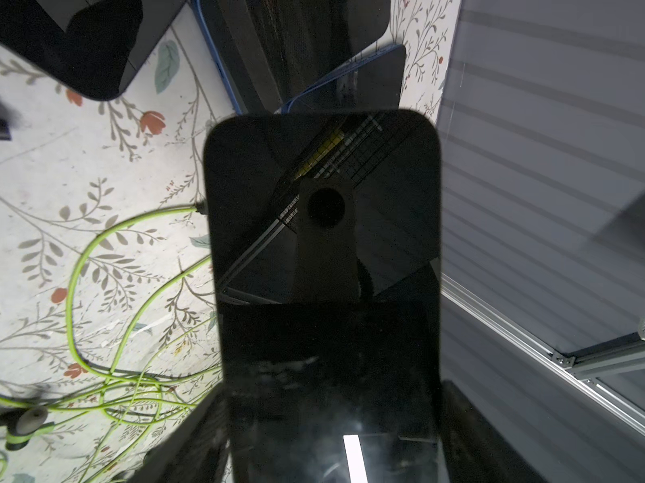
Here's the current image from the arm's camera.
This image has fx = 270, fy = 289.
Operator: Is it the case that the spot at pixel (47, 216) is closer to the camera than the spot at pixel (69, 463)? Return a boolean.
Robot: True
Operator: Estimate the camera's range to the spot at pixel (86, 326). A rough figure will do.
Robot: 0.17 metres
Operator: How far into the scene is the spot at pixel (15, 310), counting from the camera? A rough figure will do.
Robot: 0.14 metres
